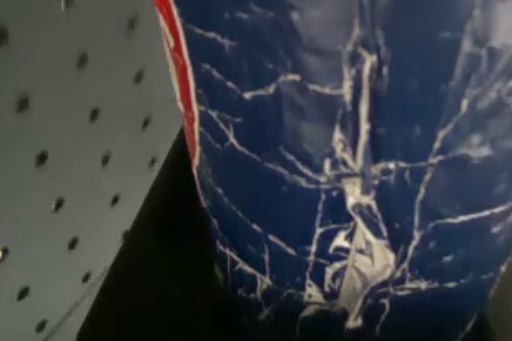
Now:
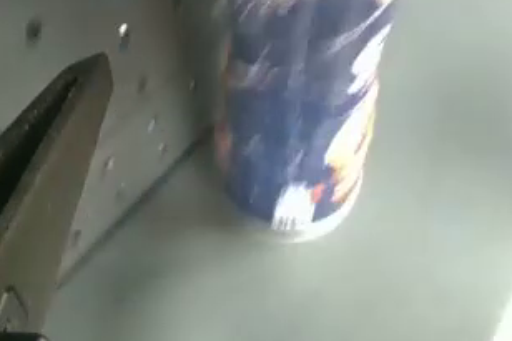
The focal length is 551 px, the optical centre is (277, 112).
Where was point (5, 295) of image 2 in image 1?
on the gripper
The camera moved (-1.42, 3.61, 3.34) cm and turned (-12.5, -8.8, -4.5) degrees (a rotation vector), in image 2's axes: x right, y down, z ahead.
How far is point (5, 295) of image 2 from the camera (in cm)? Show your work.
Same point in image 1: it moves with the camera, so can't triangulate
Estimated depth ≈ 7.8 cm
